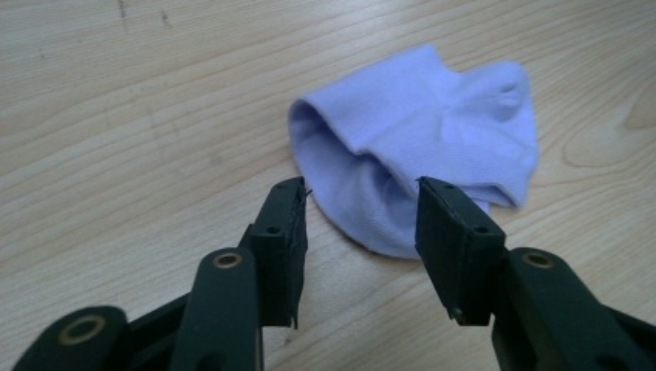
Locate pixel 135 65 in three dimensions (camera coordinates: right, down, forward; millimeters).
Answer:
(-99, -62, 172)

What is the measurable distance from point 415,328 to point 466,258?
0.061 m

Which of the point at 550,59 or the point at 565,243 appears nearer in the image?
the point at 565,243

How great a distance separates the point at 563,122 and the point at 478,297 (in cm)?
13.5

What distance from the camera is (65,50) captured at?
175 millimetres

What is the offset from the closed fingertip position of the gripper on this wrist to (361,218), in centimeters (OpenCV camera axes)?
(0.3, 0.5, 1.5)

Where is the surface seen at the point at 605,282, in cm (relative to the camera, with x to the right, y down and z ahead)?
(11.0, 3.8, 13.1)

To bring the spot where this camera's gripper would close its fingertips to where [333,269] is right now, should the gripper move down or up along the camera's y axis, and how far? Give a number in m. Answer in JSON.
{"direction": "down", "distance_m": 0.025}

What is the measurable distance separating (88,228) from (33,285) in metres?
0.026

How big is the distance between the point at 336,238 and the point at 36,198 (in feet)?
0.412

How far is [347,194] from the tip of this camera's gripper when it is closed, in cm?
2.0

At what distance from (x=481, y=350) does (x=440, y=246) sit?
2.46 inches

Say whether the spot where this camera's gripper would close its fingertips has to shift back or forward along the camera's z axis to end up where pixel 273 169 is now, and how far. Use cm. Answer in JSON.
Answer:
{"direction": "forward", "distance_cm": 3.5}

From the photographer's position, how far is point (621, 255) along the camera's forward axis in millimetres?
136

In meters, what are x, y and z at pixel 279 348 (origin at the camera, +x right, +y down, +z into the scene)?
(-0.017, 0.057, 0.117)

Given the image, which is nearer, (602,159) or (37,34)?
(602,159)

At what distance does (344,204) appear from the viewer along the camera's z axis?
13.3 cm

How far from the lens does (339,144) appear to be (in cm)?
14.0

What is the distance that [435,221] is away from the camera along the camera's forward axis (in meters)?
0.086

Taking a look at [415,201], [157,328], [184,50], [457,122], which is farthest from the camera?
[184,50]

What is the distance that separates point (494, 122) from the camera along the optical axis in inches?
6.08

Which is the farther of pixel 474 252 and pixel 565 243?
pixel 565 243

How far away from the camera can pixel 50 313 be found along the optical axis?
0.119 metres

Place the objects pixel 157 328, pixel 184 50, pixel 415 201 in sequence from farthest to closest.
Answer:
pixel 184 50
pixel 415 201
pixel 157 328

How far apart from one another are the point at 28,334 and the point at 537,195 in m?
0.204

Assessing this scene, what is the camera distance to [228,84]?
0.168 meters

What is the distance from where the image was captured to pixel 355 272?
0.426 ft
